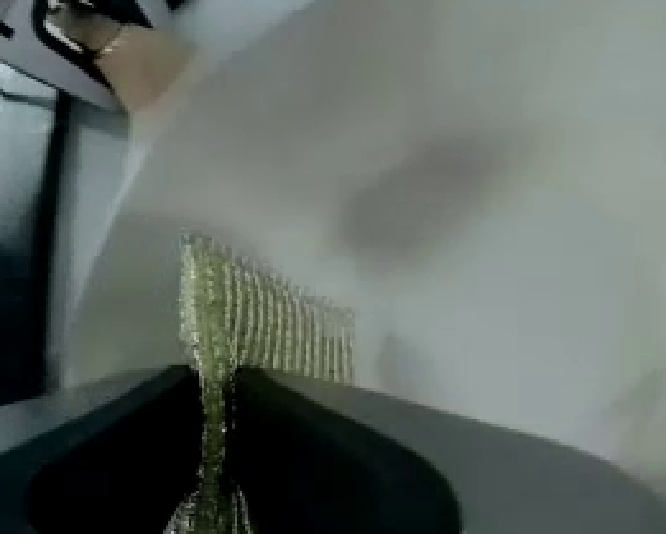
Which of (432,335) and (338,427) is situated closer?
(338,427)

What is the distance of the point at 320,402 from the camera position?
9.5 centimetres

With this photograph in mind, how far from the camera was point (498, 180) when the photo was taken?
0.196 metres

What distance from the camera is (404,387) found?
0.187 metres

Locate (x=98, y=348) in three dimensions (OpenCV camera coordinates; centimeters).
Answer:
(-9.2, 3.8, 14.1)

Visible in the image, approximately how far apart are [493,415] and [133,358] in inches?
6.11

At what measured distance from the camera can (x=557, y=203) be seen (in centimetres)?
18.5

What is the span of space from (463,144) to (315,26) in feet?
0.319

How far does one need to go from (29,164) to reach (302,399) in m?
0.206

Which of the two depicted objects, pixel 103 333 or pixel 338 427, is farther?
pixel 103 333

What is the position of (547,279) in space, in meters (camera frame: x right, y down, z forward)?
(0.100, 0.009, 0.182)

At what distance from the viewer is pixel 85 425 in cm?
6.7

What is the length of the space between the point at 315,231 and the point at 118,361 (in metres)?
0.113

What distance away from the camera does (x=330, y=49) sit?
17.2 cm

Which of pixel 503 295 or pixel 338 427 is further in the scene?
pixel 503 295

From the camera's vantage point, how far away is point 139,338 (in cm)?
15.5

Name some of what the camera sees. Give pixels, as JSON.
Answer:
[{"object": "thin green-gold mesh scrubber", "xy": [220, 453]}]

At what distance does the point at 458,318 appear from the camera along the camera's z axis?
0.192m
